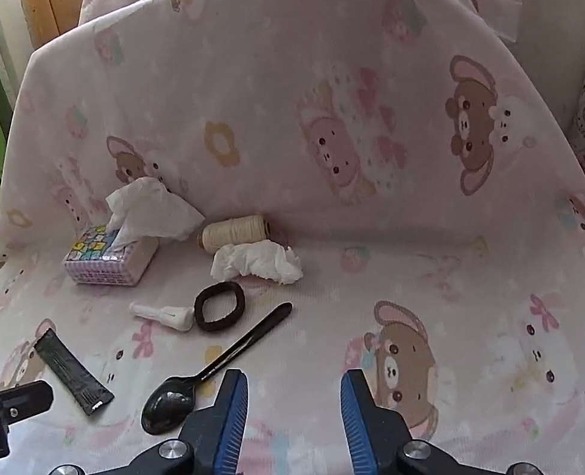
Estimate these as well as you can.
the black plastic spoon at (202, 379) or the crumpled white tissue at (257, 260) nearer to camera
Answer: black plastic spoon
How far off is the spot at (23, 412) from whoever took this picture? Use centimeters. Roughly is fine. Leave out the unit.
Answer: 14
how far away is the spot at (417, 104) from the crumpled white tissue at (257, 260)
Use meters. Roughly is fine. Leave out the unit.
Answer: 0.15
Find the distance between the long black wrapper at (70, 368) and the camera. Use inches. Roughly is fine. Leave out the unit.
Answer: 8
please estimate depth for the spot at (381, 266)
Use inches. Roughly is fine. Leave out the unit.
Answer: 10
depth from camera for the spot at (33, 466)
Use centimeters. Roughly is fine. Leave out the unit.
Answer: 15
